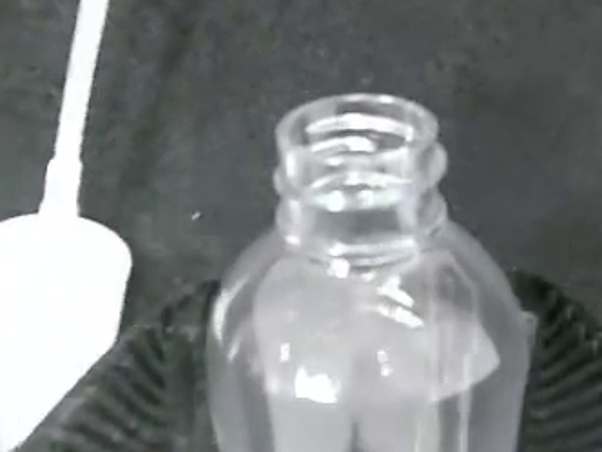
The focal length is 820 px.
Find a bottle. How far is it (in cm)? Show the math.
Pixel: (339, 367)
Endpoints: (207, 369), (526, 369)
Apparent span = 526 - 207 = 319 px
True span ~ 4.4 cm
Distance = focal length * true span / apparent span = 820 * 4.4 / 319 = 11.3 cm
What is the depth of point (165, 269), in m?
0.14
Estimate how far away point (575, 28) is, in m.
0.13
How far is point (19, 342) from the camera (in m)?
0.14
